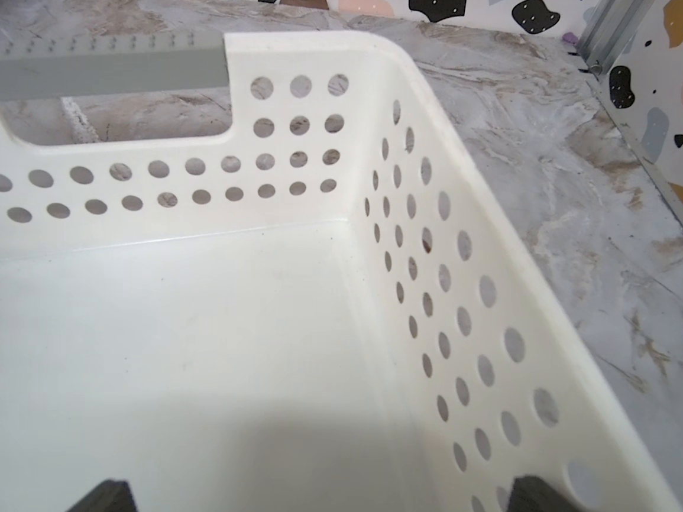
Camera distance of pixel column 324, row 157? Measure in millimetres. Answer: I'd say 183 millimetres.
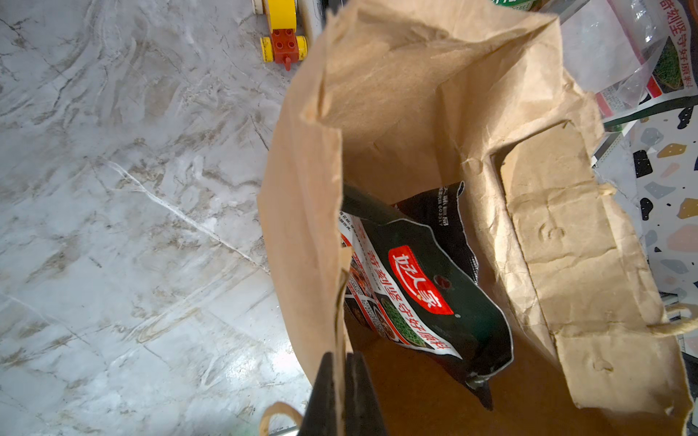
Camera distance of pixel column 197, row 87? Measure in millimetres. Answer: I'd say 321 millimetres.
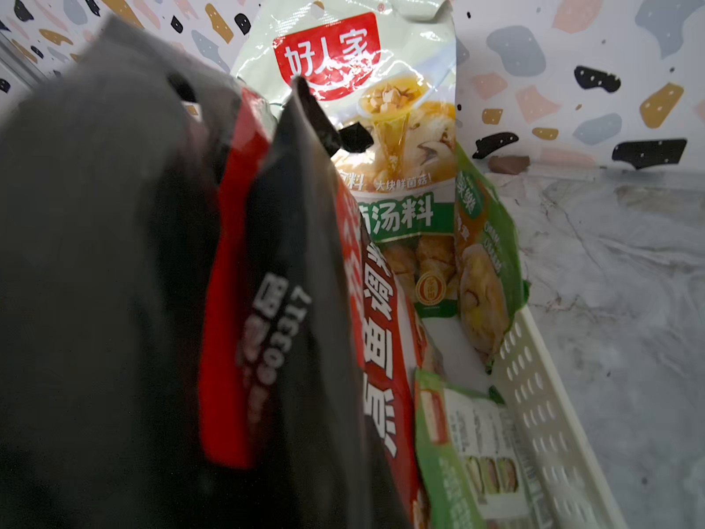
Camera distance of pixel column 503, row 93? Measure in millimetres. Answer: I'd say 320 millimetres.
